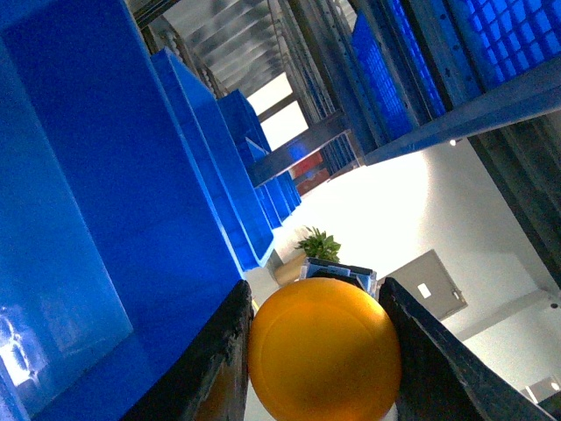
Estimate the camera's range to the yellow cap at pixel (324, 360). Report lengths in cm.
Answer:
Approximately 7.9 centimetres
Estimate the camera's range to pixel (234, 349). Report lengths in cm.
Answer:
Approximately 7.2 centimetres
Estimate the camera's range to pixel (100, 303). Report lengths in cm.
Answer:
Approximately 38.5 centimetres
